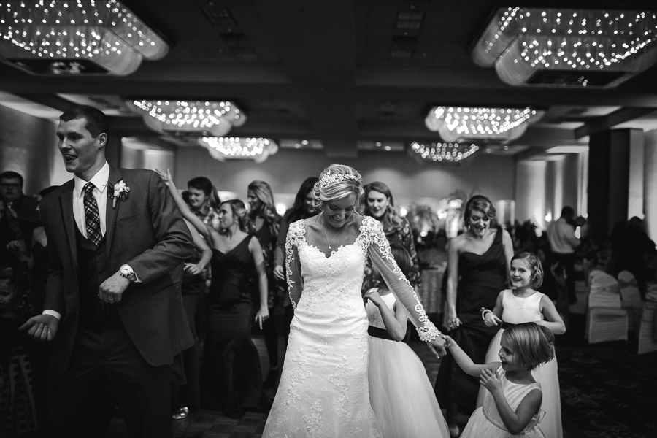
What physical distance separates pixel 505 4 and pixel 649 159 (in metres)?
9.60

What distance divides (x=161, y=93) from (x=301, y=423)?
26.4ft

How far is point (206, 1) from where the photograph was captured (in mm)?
6492

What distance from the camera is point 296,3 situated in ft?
17.8

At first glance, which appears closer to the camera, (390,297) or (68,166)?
(68,166)

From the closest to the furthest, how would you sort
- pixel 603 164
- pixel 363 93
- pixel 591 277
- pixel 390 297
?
1. pixel 390 297
2. pixel 591 277
3. pixel 363 93
4. pixel 603 164

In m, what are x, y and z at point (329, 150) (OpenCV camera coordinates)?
(0.03, -2.08, 16.84)

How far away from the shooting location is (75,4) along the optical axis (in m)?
5.34

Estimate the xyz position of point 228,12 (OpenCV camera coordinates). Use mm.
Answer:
(-1220, -2524, 6824)

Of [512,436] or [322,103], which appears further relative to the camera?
[322,103]

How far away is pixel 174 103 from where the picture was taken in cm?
963

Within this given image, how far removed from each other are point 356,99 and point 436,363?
5.48 metres

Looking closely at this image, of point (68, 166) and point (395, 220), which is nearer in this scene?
point (68, 166)

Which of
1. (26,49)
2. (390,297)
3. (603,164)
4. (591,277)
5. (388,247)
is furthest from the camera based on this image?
(603,164)

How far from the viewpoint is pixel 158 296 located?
7.48 feet

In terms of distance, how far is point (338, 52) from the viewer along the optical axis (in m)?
7.13

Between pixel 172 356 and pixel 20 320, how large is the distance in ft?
4.54

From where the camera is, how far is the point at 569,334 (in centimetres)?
750

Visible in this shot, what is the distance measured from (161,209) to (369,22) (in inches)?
214

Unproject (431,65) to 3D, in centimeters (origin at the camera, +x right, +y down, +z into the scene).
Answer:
(163, -244, 884)

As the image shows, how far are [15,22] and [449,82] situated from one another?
5.97 meters

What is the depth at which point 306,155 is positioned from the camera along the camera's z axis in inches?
793

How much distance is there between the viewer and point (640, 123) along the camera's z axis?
12.1 m
